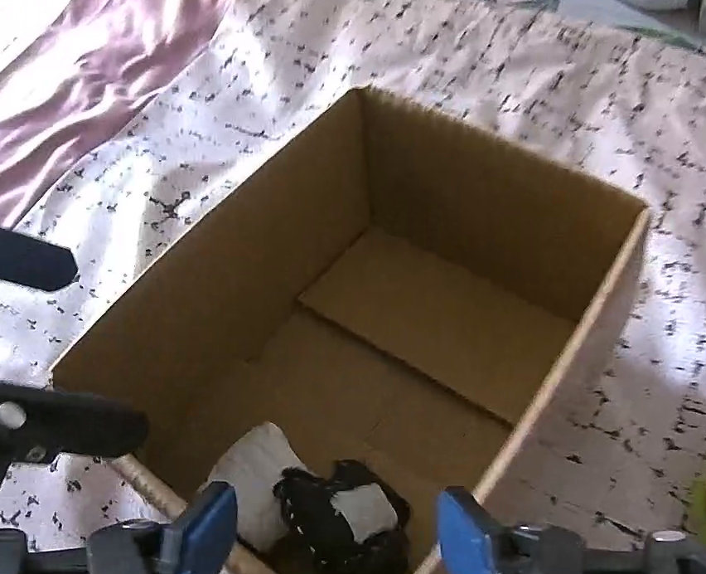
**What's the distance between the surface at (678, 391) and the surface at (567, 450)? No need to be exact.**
About 8 centimeters

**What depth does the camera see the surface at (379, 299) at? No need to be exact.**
About 33 centimeters

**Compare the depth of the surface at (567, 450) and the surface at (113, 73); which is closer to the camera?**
The surface at (567, 450)

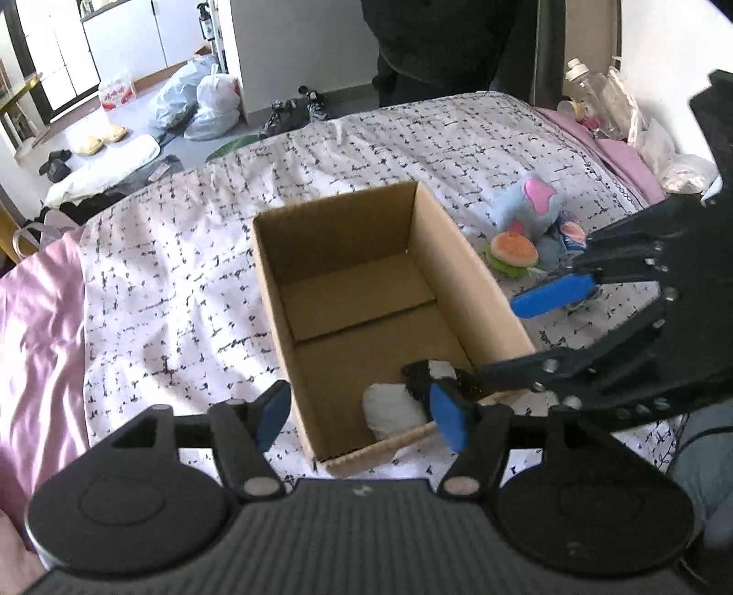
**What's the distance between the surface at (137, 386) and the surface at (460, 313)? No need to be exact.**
About 33 centimeters

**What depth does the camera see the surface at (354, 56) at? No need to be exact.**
About 127 centimeters

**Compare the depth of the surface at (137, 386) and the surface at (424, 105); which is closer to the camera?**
The surface at (137, 386)

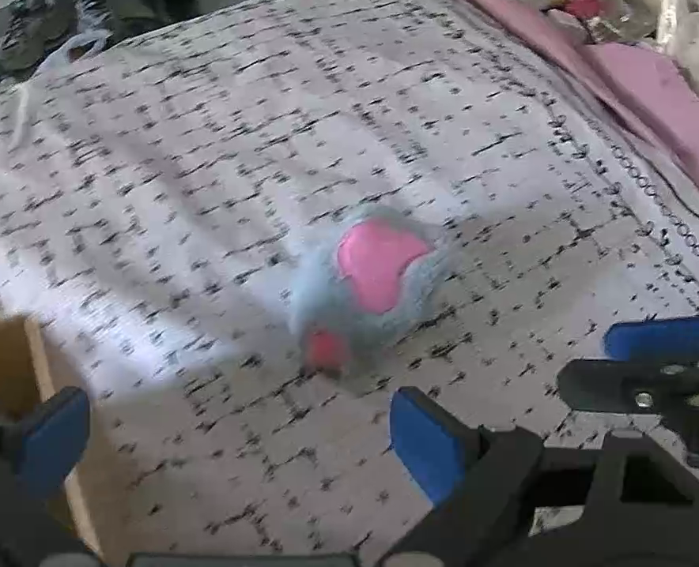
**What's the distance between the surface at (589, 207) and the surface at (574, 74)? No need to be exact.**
About 18 centimeters

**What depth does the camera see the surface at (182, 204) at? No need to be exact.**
About 39 centimeters

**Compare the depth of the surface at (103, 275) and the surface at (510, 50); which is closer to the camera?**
The surface at (103, 275)

